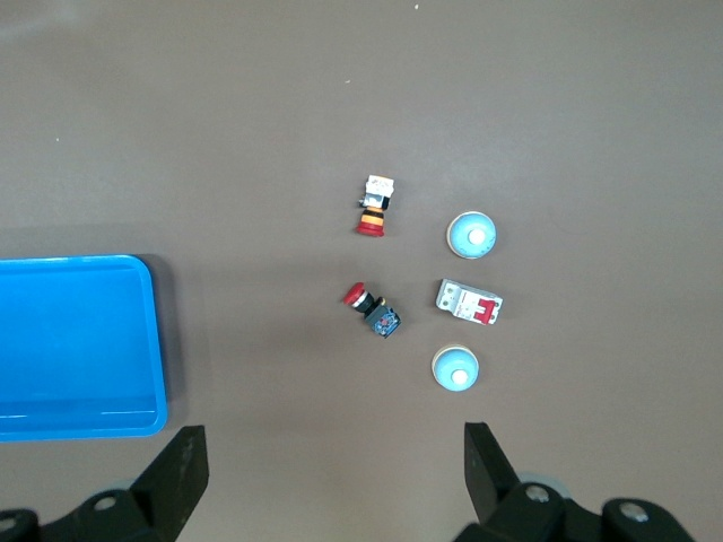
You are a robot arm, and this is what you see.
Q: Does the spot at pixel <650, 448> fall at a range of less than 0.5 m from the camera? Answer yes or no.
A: no
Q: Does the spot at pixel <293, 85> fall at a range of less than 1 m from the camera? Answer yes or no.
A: yes
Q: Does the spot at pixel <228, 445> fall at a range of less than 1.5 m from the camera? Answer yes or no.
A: yes
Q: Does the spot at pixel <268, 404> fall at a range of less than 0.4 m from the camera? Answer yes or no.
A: no
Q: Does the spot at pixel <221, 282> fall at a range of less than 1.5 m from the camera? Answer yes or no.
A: yes
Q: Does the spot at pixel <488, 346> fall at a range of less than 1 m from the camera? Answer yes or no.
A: yes
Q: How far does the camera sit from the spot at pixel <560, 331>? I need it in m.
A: I'd estimate 0.615 m.
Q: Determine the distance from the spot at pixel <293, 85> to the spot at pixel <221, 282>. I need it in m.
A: I'd say 0.287 m.
